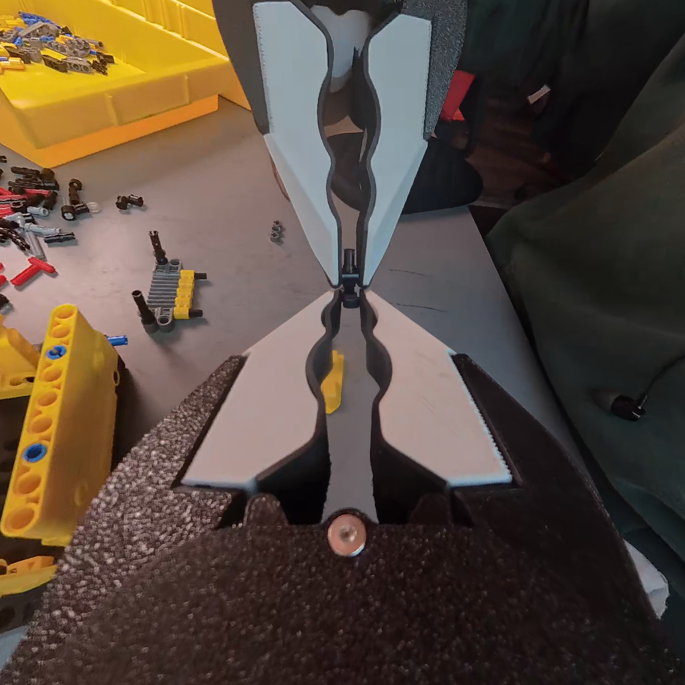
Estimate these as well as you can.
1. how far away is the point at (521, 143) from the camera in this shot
2.287 m
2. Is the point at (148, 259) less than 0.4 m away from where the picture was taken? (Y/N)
Y
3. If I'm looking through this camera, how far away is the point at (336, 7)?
0.122 m
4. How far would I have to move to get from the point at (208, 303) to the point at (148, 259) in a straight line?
0.056 m
